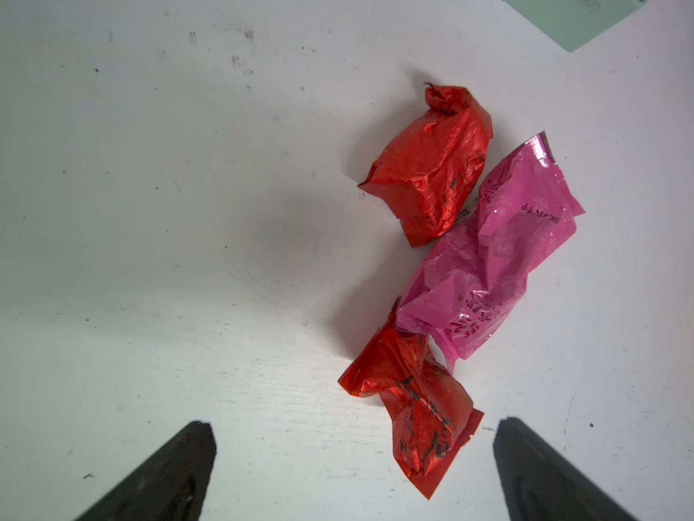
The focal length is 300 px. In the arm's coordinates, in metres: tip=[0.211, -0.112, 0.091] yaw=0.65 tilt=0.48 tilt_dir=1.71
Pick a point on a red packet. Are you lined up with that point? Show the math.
Red packet: at (395, 370)
Spot straight below the gripper: (324, 348)
Gap right in the picture ≈ 0.029 m
Gap up in the picture ≈ -0.001 m
Picture right, in the arm's axes = (cos(yaw), sin(yaw)) = (cos(0.65), sin(0.65)) = (0.796, 0.605)
Picture up, in the arm's axes = (-sin(yaw), cos(yaw)) = (-0.605, 0.796)
Move = gap right · picture right + gap up · picture up = 0.029 · (0.796, 0.605) + (-0.001) · (-0.605, 0.796) = (0.024, 0.017) m
Goal = tip + move = (0.211, -0.112) + (0.024, 0.017) = (0.235, -0.095) m
Distance to move = √(0.024² + 0.017²) = 0.029 m
Lined up (within 0.02 m)? 0.029 ≥ 0.02, so no
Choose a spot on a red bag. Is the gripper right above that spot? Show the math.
Red bag: at (428, 168)
Spot straight below the gripper: (324, 348)
Gap right in the picture ≈ 0.049 m
Gap up in the picture ≈ 0.092 m
Picture right, in the arm's axes = (cos(yaw), sin(yaw)) = (cos(0.65), sin(0.65)) = (0.796, 0.605)
Picture up, in the arm's axes = (-sin(yaw), cos(yaw)) = (-0.605, 0.796)
Move = gap right · picture right + gap up · picture up = 0.049 · (0.796, 0.605) + 0.092 · (-0.605, 0.796) = (-0.017, 0.103) m
Goal = tip + move = (0.211, -0.112) + (-0.017, 0.103) = (0.194, -0.009) m
Distance to move = √((-0.017)² + 0.103²) = 0.104 m
Lined up (within 0.02 m)? 0.104 ≥ 0.02, so no
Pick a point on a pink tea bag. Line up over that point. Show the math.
Pink tea bag: at (464, 292)
Spot straight below the gripper: (324, 348)
Gap right in the picture ≈ 0.065 m
Gap up in the picture ≈ 0.034 m
Picture right, in the arm's axes = (cos(yaw), sin(yaw)) = (cos(0.65), sin(0.65)) = (0.796, 0.605)
Picture up, in the arm's axes = (-sin(yaw), cos(yaw)) = (-0.605, 0.796)
Move = gap right · picture right + gap up · picture up = 0.065 · (0.796, 0.605) + 0.034 · (-0.605, 0.796) = (0.031, 0.066) m
Goal = tip + move = (0.211, -0.112) + (0.031, 0.066) = (0.242, -0.046) m
Distance to move = √(0.031² + 0.066²) = 0.073 m
Lined up before the move (within 0.02 m)? 0.073 ≥ 0.02, so no
